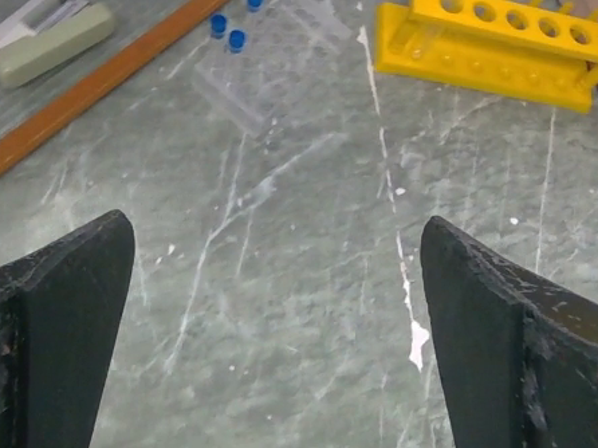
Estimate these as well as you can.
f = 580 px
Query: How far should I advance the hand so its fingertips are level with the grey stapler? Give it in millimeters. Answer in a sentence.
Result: Measured along the approach axis, the fingertips are short of the grey stapler by 272 millimetres.
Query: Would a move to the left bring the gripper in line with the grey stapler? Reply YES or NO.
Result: YES
